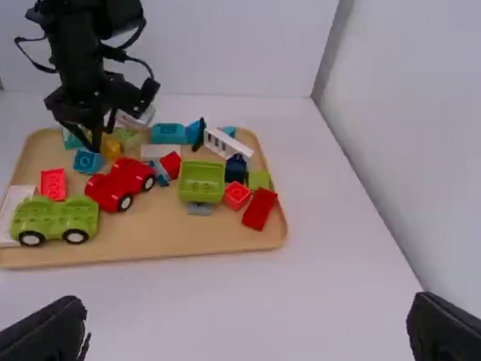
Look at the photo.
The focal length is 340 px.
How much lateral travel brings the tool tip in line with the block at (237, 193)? 16 mm to the left, approximately.
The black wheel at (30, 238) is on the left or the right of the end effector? For the black wheel at (30, 238), it's left.
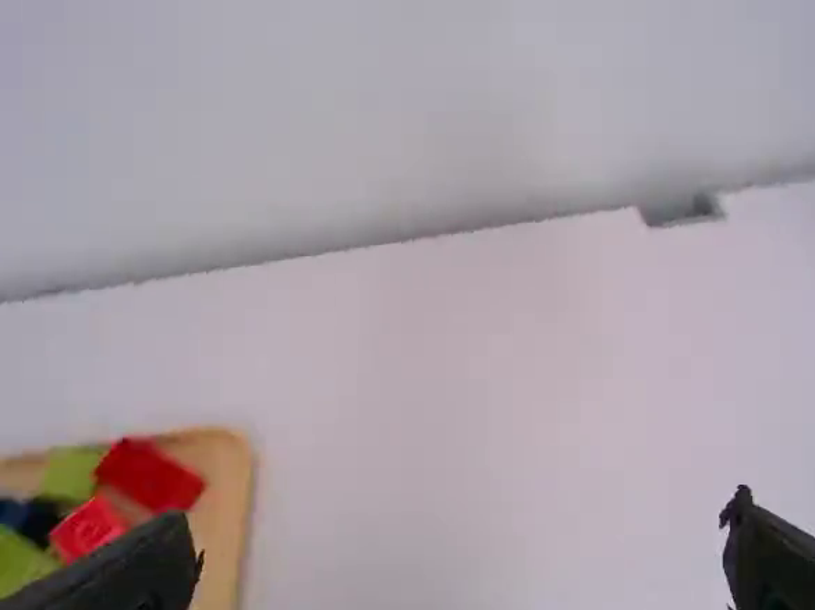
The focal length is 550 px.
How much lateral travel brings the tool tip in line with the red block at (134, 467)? 206 mm to the left, approximately.
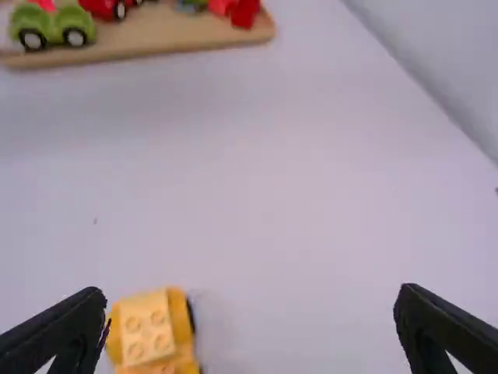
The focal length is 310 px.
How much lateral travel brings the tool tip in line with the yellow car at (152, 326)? 64 mm to the left, approximately.
